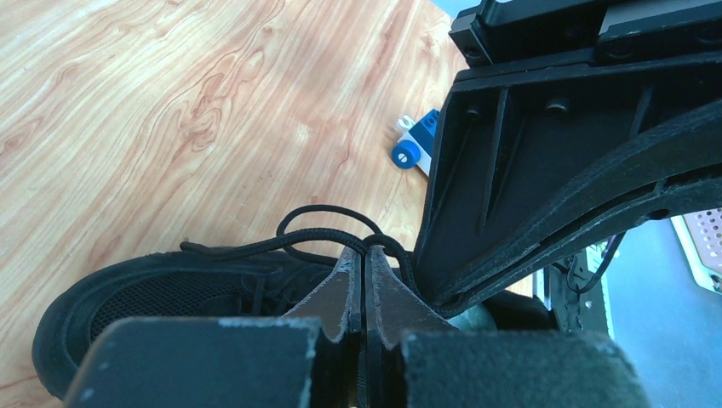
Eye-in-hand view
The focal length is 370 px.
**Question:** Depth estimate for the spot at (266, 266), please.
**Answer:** That's 20.0 centimetres.

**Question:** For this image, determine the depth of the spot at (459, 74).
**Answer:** Approximately 13.5 centimetres.

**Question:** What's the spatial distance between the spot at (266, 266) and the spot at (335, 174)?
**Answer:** roughly 14.6 centimetres

